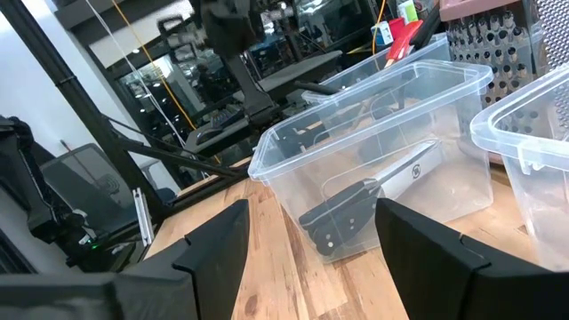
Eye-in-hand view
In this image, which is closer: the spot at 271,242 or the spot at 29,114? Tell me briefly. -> The spot at 271,242, by the look of it.
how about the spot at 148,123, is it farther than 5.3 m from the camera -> nope
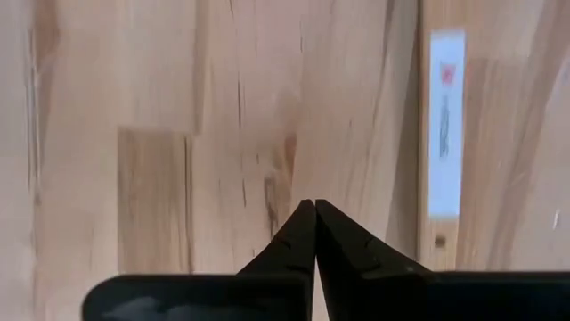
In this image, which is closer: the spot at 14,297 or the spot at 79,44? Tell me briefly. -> The spot at 79,44, by the look of it.
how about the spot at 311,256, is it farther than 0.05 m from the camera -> yep
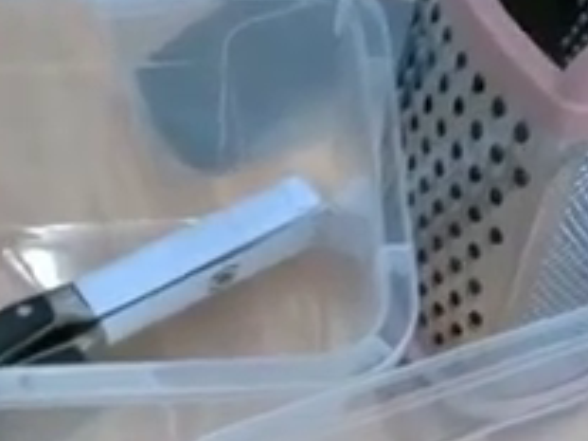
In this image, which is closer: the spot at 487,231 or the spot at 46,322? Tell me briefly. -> The spot at 487,231, by the look of it.
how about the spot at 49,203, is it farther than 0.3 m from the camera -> yep
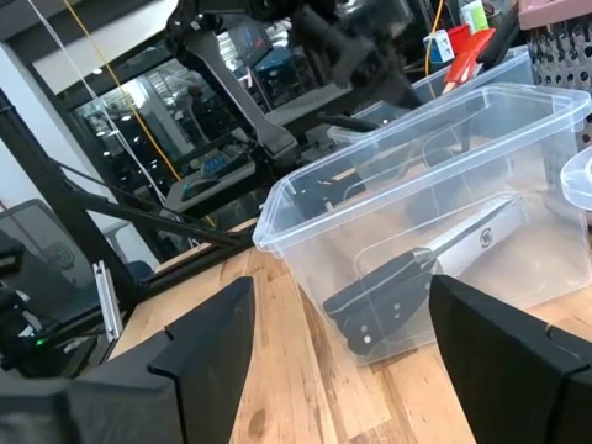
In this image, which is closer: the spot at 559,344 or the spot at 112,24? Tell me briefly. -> The spot at 559,344, by the look of it.
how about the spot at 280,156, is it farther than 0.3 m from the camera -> yep
